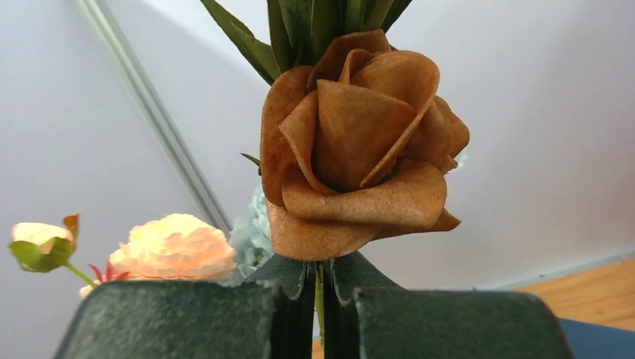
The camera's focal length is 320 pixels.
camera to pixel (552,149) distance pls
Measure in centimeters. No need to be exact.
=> 57
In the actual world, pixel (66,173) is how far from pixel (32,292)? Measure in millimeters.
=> 199
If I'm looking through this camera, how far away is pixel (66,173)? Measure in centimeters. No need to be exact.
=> 55
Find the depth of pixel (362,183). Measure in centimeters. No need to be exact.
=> 8
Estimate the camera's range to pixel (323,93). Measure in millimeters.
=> 73
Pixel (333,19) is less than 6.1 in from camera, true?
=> yes
